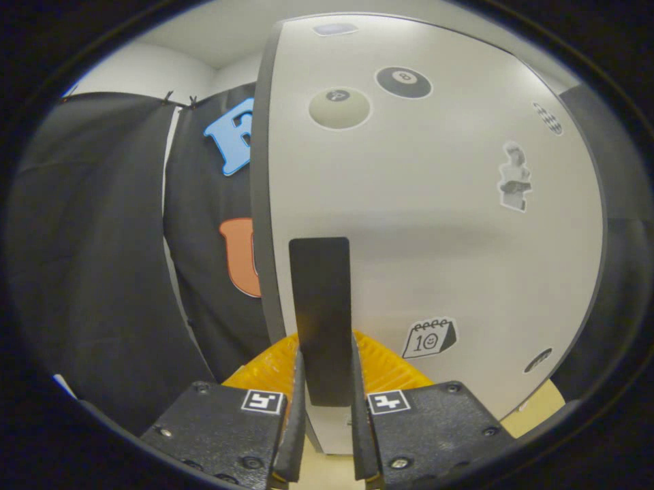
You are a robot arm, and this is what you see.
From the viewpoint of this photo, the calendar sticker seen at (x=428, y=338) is 0.147 m away.
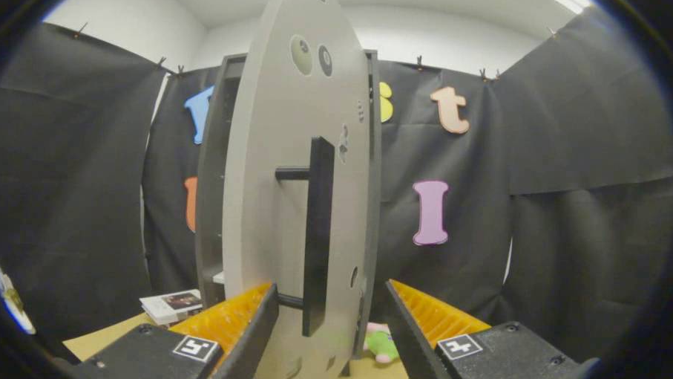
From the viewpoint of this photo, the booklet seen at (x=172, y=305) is 0.580 m away.
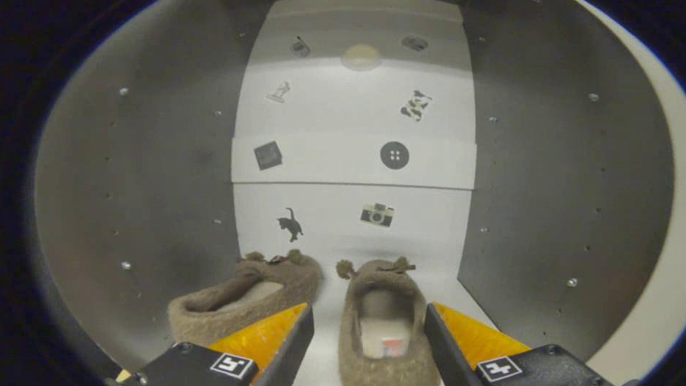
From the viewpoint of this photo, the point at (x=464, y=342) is 0.079 m away.
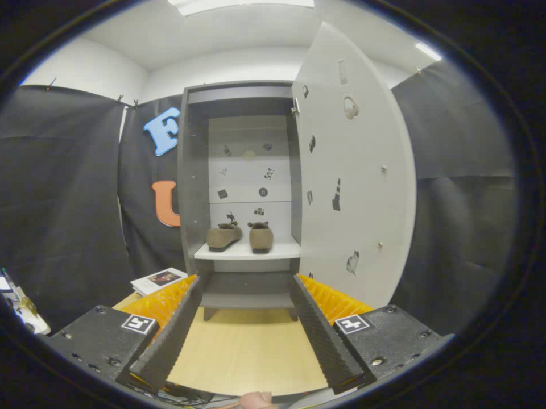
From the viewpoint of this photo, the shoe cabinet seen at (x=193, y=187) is 0.562 m away.
